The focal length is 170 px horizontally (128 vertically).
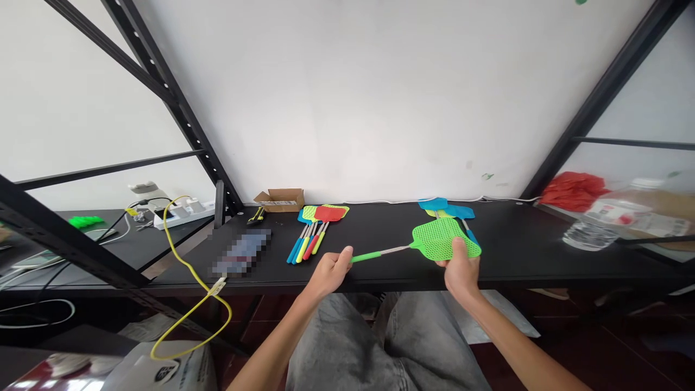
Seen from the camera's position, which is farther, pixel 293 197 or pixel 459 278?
pixel 293 197

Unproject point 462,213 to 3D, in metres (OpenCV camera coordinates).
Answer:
(0.368, 0.075, 0.574)

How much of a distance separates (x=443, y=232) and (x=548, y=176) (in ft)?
2.031

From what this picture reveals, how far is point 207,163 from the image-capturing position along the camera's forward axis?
0.580 metres

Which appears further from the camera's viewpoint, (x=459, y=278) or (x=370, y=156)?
(x=370, y=156)

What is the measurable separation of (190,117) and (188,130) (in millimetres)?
48

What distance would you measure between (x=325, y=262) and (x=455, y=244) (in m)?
0.246

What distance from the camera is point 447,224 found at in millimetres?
359

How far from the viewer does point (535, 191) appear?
0.654 m

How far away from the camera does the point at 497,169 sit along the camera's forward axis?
2.081 feet

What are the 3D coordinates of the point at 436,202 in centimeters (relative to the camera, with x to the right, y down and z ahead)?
(32.2, 3.0, 64.9)

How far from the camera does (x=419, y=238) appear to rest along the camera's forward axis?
1.148 feet

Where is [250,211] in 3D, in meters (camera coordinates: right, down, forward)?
(-0.405, 0.082, 0.697)

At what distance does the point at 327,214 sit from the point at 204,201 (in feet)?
1.649

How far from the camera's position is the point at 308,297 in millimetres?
283

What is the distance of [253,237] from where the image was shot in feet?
1.596

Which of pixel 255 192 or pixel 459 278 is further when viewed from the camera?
pixel 255 192

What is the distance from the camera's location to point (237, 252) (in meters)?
0.480

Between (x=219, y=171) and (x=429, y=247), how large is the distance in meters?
0.708

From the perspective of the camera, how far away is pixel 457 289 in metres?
0.283

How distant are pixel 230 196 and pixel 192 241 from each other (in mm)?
236
